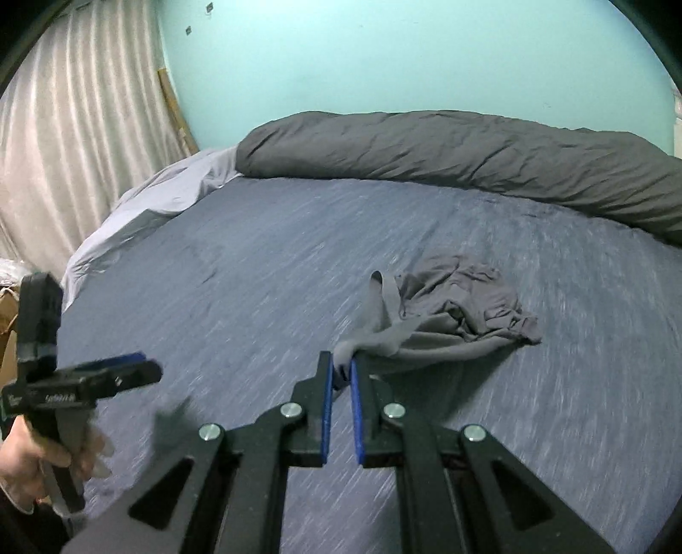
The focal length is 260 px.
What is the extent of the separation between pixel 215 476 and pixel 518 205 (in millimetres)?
641

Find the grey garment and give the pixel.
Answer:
(460, 311)

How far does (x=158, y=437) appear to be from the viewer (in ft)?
0.75

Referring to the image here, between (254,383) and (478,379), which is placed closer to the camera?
(478,379)

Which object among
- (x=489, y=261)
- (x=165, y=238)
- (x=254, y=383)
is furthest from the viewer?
(x=165, y=238)

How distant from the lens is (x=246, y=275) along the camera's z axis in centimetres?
44.2

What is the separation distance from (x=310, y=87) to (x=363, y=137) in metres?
0.53

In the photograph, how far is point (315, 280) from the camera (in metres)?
0.39

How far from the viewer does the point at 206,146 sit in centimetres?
138.5

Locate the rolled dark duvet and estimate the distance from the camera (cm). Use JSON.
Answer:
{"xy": [469, 149], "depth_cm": 51.1}

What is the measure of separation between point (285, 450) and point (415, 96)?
102.6 cm

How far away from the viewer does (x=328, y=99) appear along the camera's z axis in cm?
86.9

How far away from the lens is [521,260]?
0.34 metres

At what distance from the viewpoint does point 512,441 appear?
168 mm

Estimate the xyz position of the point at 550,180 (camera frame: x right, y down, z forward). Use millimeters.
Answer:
(474, -253, 411)

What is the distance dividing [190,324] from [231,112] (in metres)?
1.35

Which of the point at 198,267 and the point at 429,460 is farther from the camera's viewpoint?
the point at 198,267

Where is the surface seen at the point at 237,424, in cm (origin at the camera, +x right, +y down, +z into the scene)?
(-11.0, 14.1, 23.8)

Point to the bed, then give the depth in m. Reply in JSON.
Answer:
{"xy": [256, 256], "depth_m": 0.484}

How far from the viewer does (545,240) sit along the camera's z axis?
0.36 metres
